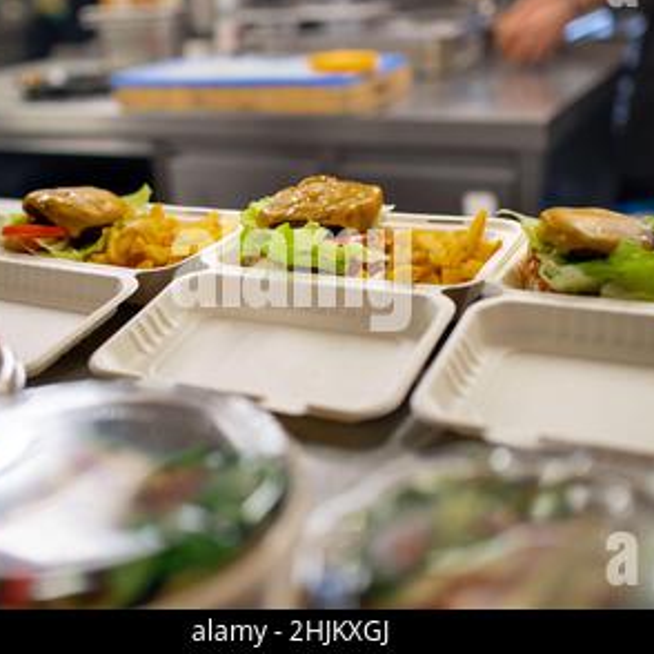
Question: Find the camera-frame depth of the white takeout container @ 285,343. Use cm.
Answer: 85.6 cm.

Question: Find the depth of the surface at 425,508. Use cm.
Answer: 64.1 cm.

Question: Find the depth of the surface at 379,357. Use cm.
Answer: 83.3 cm.

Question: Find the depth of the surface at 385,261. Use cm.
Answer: 89.3 cm.

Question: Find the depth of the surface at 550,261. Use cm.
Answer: 85.8 cm.

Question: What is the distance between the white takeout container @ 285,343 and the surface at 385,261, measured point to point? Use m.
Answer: 0.090 m.

